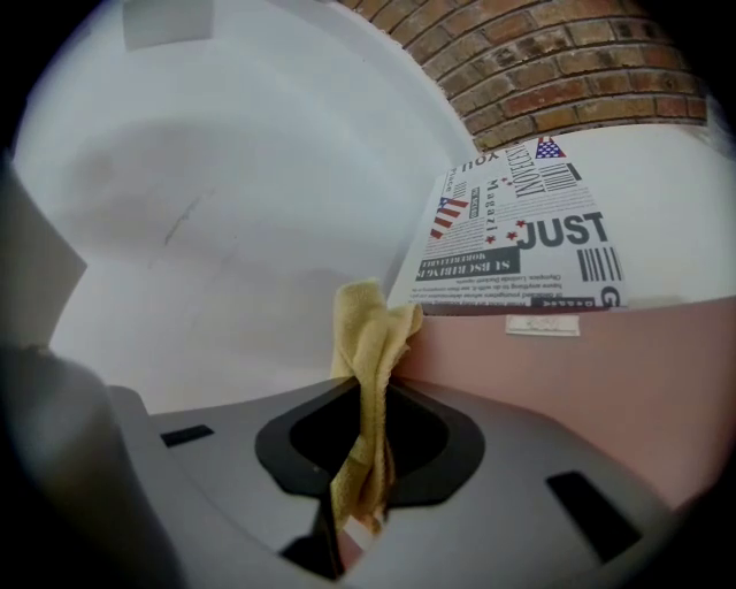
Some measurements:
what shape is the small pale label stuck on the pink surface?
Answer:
rectangle
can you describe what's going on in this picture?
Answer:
a grey and black gripper is holding a crumpled yellow cloth in front of a big smooth white surface. to the right there's a pink surface and a newspaper-style print with bold words and little american flag designs. a brick-patterned area shows at the top.
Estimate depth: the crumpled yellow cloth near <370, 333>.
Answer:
Measured from the camera, the crumpled yellow cloth near <370, 333> is 11.0 cm away.
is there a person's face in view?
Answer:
no, there isn't
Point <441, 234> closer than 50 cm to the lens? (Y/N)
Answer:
Y
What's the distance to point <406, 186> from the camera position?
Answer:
Seen from the camera, point <406, 186> lies at a depth of 39.1 cm.
